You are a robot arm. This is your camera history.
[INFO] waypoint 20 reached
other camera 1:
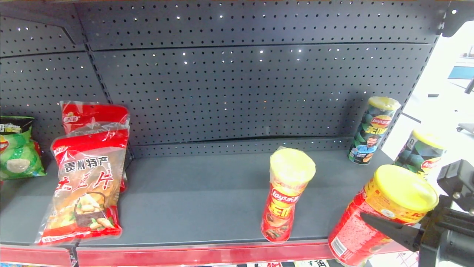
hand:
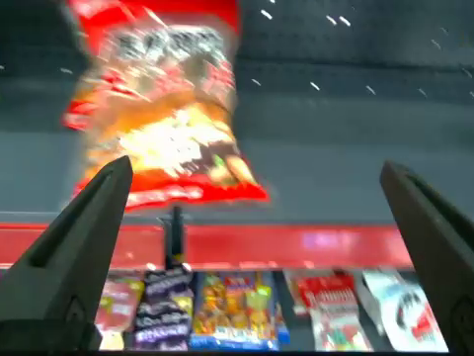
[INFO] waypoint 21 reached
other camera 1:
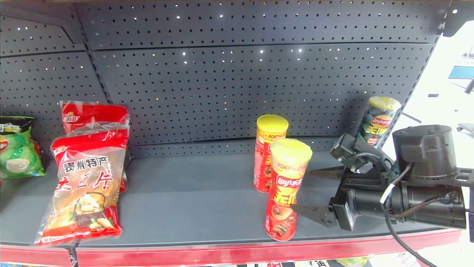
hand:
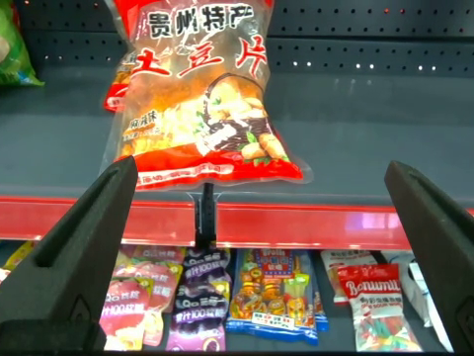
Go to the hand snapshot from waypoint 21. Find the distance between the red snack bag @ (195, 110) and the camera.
0.293 m
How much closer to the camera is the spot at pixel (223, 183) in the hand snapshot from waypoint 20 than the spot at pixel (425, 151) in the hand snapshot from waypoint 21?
0.064 m
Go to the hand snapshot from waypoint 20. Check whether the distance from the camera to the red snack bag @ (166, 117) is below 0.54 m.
yes
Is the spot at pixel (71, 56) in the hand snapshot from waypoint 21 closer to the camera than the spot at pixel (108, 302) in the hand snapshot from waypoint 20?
yes
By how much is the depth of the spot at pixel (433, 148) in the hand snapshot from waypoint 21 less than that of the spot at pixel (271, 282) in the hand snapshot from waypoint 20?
0.310 m
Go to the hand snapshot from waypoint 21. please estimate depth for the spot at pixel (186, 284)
0.660 m
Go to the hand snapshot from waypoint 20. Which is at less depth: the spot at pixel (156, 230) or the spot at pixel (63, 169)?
the spot at pixel (156, 230)
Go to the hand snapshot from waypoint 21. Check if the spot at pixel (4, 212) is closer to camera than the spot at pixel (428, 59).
yes
